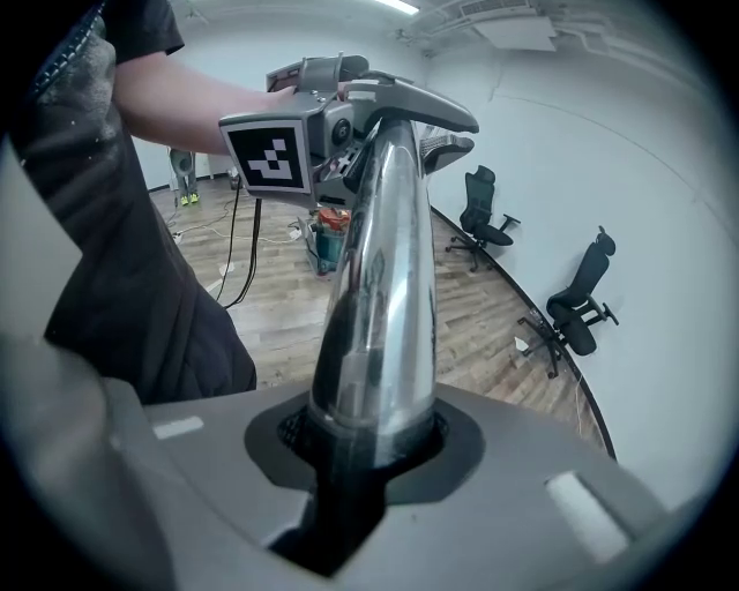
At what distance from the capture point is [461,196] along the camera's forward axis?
7.612 ft

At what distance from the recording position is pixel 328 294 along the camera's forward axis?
121.1 cm

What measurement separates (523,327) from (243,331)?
239.1 centimetres

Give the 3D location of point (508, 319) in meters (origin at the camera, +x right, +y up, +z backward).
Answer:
(1.389, -0.303, -1.441)

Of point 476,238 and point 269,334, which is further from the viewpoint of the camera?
point 476,238

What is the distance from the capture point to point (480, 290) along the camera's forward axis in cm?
164.5

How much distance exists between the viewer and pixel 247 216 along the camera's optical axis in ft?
5.498

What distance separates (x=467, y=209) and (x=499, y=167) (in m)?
0.811

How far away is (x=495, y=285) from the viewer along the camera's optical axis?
5.829ft

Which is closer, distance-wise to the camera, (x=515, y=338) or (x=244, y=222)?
(x=515, y=338)

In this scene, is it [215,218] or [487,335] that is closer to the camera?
[487,335]

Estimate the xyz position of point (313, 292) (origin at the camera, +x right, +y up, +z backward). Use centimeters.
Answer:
(-38.5, -2.8, -119.7)

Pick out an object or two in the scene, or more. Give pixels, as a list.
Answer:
- wand [375, 289]

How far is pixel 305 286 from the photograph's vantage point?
1.216 m

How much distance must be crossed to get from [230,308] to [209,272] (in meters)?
0.453

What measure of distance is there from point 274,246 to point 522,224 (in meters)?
2.705

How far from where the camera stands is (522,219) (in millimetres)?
1585

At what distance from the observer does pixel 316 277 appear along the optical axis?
1.298m
